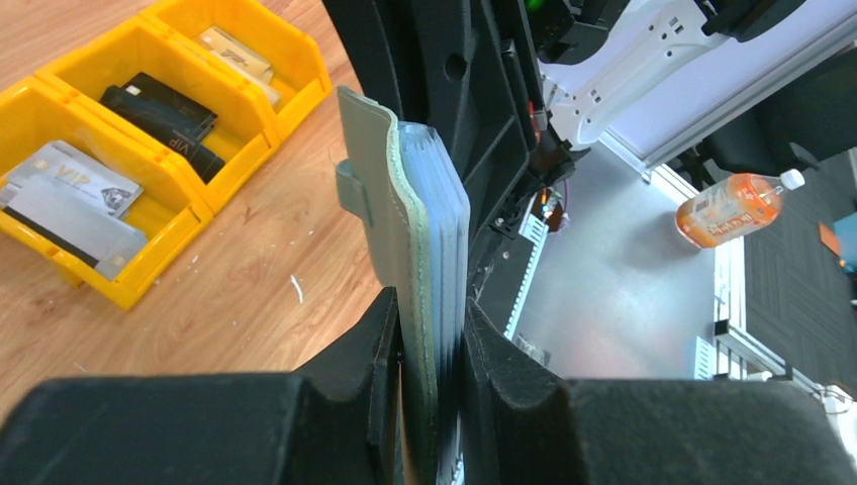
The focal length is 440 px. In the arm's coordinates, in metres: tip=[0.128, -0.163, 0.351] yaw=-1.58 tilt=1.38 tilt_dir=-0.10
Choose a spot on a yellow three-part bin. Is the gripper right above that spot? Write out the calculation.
Yellow three-part bin: pixel (52, 110)
Spot straight below the gripper: (288, 413)
Gap right in the picture ≈ -0.255 m
Gap up in the picture ≈ 0.230 m
Picture right, in the arm's axes = (cos(yaw), sin(yaw)) = (cos(-1.58), sin(-1.58)) = (-0.009, -1.000)
Picture up, in the arm's axes = (-sin(yaw), cos(yaw)) = (1.000, -0.009)
Move = gap right × picture right + gap up × picture up = -0.255 × (-0.009, -1.000) + 0.230 × (1.000, -0.009) = (0.232, 0.253) m
Target = tip + move = (0.128, -0.163) + (0.232, 0.253) = (0.360, 0.090) m
Length of the move = √(0.232² + 0.253²) = 0.343 m
Lined up (within 0.02 m)? 0.343 ≥ 0.02, so no
